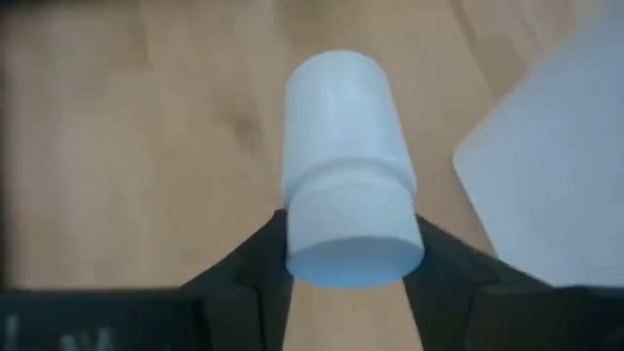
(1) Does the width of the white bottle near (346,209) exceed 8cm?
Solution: No.
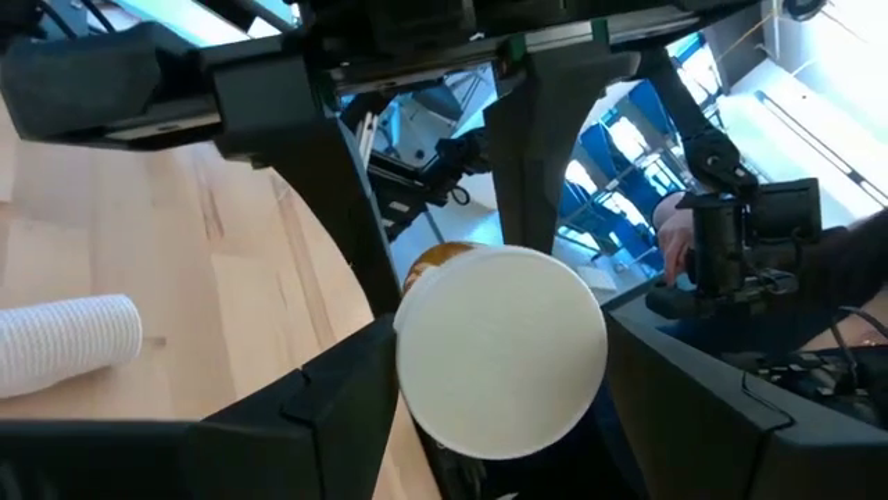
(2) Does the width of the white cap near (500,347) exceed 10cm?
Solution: No.
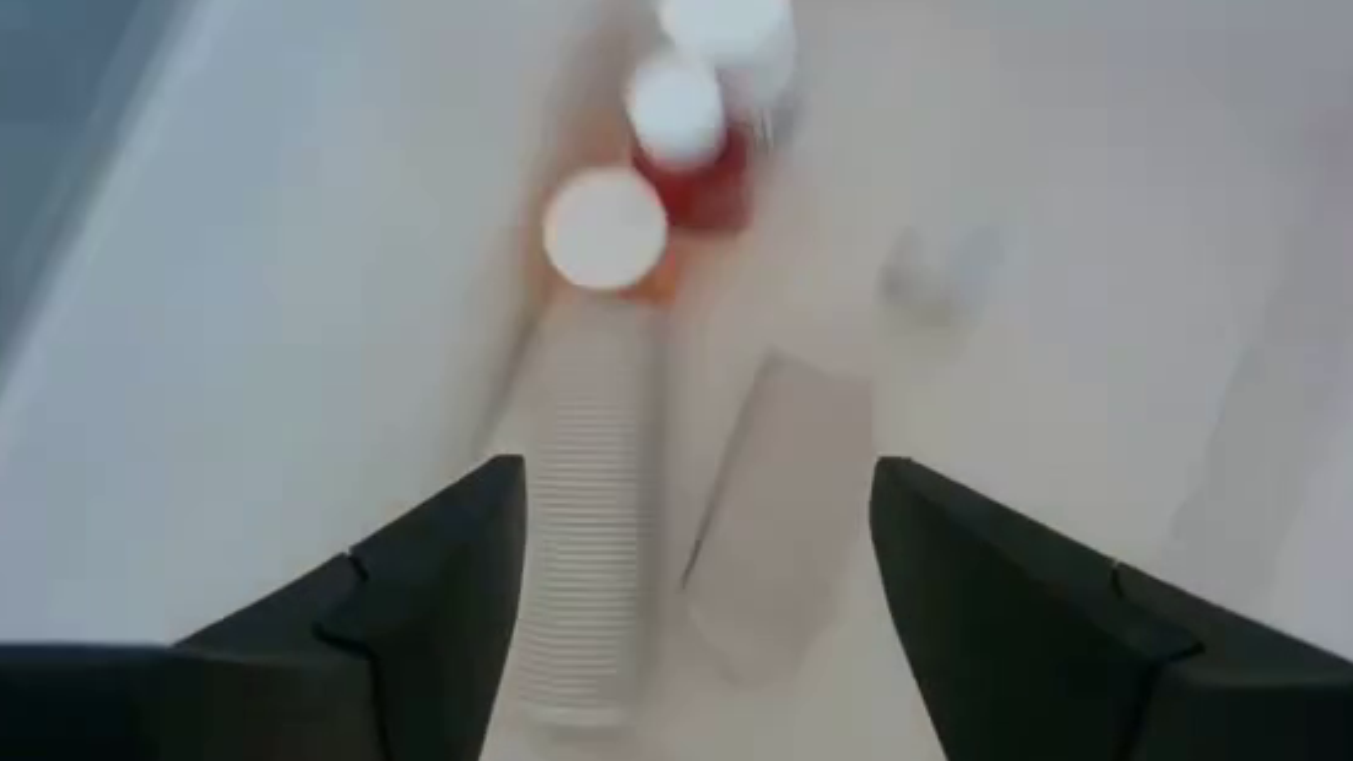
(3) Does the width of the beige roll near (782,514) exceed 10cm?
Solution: No.
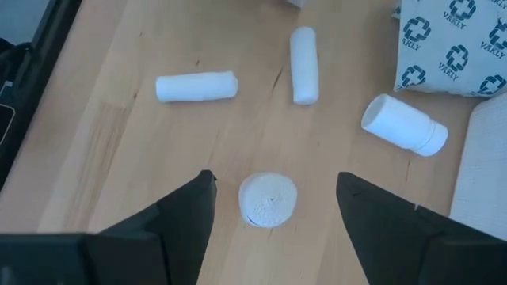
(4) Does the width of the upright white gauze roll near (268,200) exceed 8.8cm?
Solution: No.
